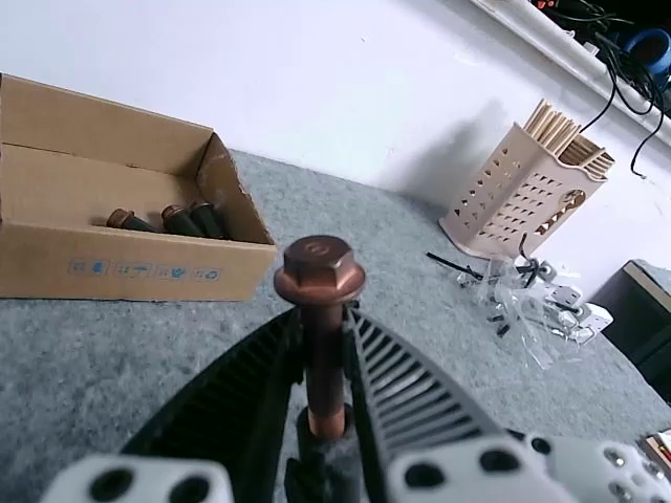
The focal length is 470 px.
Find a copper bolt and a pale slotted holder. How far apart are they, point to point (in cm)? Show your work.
Copper bolt: pixel (321, 275), depth ≈ 11.2 cm
Pale slotted holder: pixel (525, 183), depth ≈ 55.4 cm
Offset across the image ≈ 24.0 cm
Depth offset = 55.4 - 11.2 = 44.2 cm
Straight-line distance = √(offset across the image² + depth offset²) = √(24.0² + 44.2²) = 50.3 cm
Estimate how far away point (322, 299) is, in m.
0.116
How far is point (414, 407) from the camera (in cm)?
9.2
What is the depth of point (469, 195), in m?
0.615
